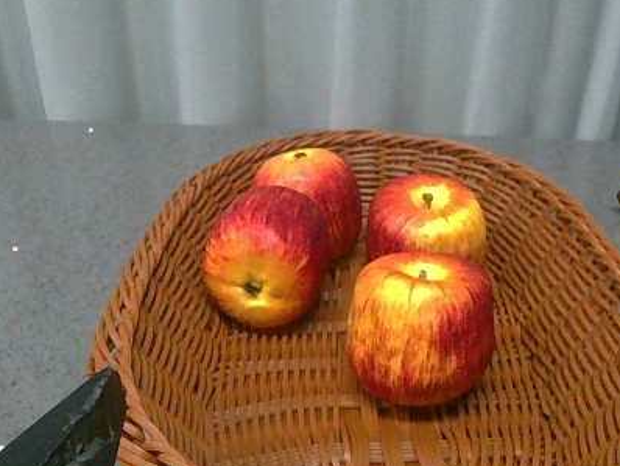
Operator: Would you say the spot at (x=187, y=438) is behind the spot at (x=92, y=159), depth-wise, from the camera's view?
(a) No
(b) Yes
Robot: a
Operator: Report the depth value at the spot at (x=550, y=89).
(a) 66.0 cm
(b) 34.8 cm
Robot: a
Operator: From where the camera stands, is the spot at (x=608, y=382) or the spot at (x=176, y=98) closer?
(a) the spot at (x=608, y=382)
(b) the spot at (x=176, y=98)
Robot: a
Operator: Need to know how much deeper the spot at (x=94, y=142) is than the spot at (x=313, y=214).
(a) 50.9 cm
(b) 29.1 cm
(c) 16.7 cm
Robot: b
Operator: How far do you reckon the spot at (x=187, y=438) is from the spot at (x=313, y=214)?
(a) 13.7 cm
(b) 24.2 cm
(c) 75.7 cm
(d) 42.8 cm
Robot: a
